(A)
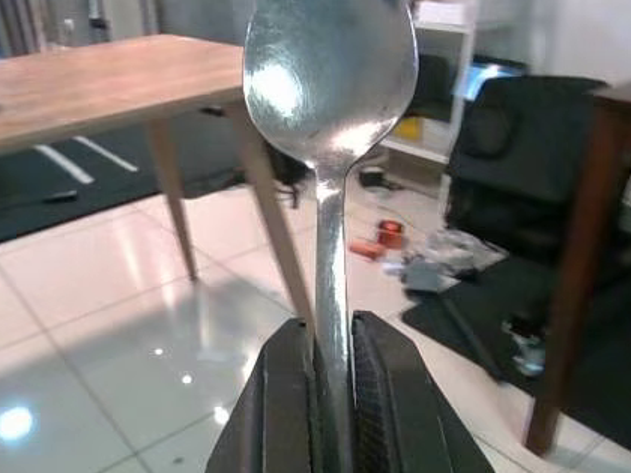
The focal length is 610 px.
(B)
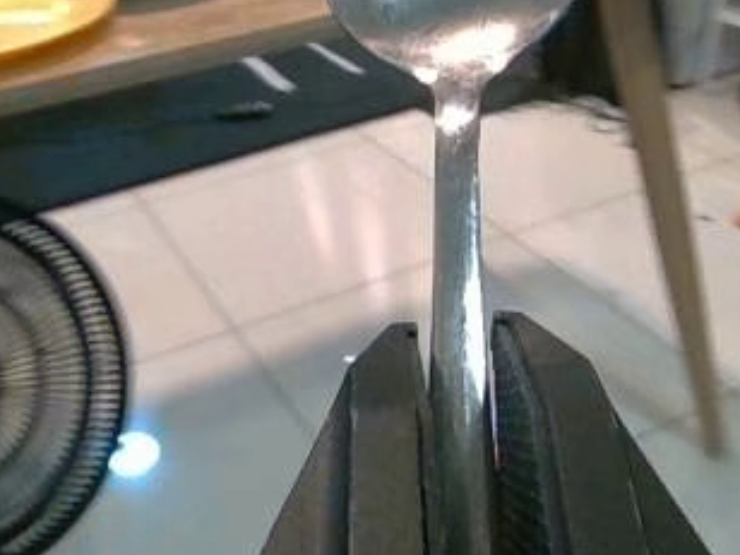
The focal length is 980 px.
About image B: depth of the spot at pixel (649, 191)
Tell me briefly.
Around 99.4 centimetres.
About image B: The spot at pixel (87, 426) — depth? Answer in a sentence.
I'd estimate 76.0 centimetres.
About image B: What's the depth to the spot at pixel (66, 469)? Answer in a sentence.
It's 74.6 centimetres away.
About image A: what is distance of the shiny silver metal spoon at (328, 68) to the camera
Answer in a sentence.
It's roughly 13.1 centimetres from the lens.
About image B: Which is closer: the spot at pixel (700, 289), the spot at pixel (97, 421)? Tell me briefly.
Closer: the spot at pixel (97, 421)
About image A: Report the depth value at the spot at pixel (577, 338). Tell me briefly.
97.4 centimetres from the camera.
